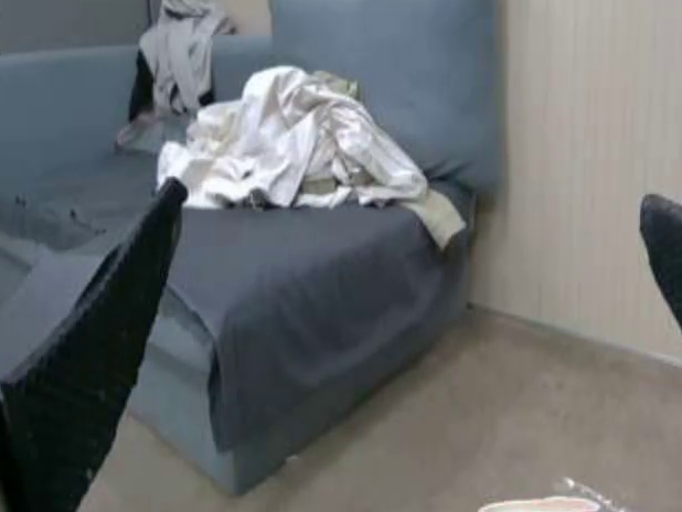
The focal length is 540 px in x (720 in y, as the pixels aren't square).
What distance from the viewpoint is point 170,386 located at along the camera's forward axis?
3.120 feet

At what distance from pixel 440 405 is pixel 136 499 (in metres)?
0.55

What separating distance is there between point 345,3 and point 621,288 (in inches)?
31.06

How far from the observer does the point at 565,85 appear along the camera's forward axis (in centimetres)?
111.5

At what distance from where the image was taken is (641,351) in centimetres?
111.7

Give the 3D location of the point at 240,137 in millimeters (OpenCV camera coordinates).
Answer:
(-221, -195, 1195)

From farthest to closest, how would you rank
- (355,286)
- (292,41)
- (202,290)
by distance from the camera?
(292,41) > (355,286) > (202,290)

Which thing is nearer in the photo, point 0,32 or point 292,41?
point 292,41

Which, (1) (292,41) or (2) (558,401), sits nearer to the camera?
(2) (558,401)

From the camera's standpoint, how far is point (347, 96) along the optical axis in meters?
1.19

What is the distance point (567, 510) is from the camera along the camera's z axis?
684mm

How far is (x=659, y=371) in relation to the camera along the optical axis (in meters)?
1.06

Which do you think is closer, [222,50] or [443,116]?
[443,116]

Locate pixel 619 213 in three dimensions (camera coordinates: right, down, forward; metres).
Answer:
(0.582, -0.065, 1.092)

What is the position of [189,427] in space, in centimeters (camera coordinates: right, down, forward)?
(-25.4, 21.7, 93.4)

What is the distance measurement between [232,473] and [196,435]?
8.8 centimetres

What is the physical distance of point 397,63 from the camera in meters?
1.21

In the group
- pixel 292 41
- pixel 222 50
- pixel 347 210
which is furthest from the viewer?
pixel 222 50

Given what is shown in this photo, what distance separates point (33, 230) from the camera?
126.5 cm

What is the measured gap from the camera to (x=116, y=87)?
6.014 feet

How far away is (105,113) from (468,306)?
1.28 meters

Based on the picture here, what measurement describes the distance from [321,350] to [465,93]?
55.1cm

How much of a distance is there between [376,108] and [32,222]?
80.9 centimetres
